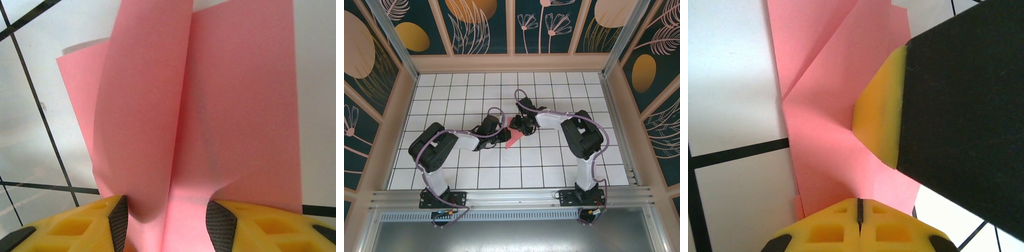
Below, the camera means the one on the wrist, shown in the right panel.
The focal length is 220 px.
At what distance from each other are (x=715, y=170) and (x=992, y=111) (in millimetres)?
84

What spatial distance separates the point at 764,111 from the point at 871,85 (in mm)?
43

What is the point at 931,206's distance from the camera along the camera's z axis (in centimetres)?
14.2

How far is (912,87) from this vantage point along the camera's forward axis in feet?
0.203

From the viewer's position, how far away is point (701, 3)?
0.078m

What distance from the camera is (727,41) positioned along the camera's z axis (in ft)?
0.267

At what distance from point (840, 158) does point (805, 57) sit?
1.92 inches

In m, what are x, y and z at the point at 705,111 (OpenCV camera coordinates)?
(-0.051, -0.005, 0.075)

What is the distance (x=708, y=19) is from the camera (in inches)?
3.09

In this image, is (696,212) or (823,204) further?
(823,204)

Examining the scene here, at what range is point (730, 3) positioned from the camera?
8.4 cm

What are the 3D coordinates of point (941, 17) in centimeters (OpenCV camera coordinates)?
(6.8, -8.6, 17.6)

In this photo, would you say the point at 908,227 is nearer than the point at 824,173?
Yes

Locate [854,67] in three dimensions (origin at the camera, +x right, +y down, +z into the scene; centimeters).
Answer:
(-0.1, -2.9, 10.8)

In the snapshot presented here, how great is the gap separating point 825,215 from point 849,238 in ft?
0.054

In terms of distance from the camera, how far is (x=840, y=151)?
10.4 centimetres

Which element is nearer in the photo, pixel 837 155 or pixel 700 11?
pixel 700 11

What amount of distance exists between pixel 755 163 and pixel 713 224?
2.3cm

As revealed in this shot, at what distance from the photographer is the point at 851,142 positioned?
4.26 inches

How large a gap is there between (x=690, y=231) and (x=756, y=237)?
0.020 meters

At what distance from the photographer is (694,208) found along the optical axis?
0.070 m
